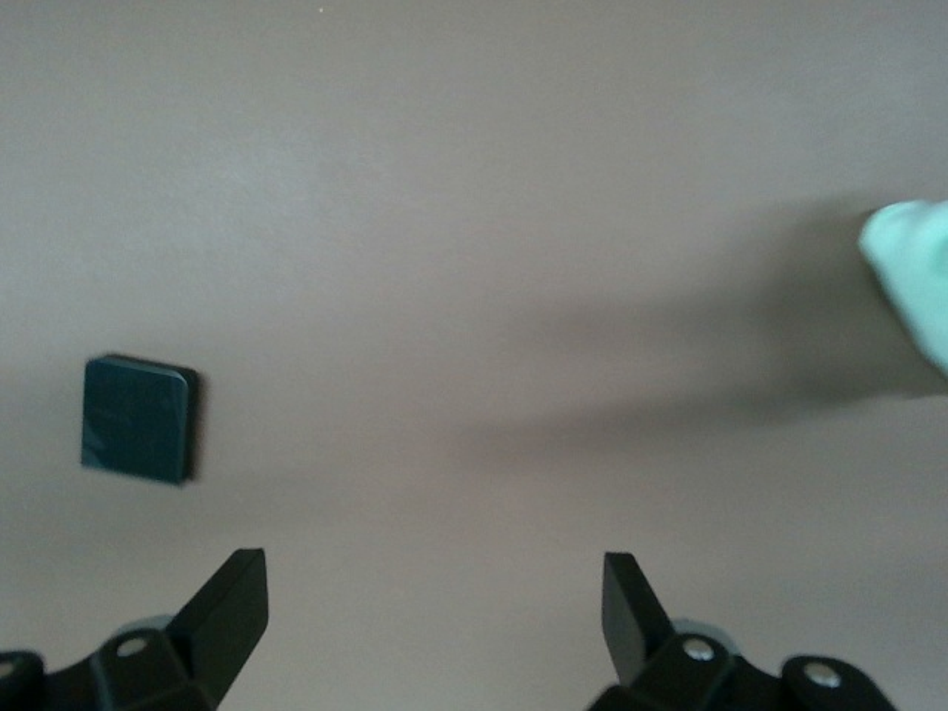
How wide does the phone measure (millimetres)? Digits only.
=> 77
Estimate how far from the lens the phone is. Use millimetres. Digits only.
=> 389
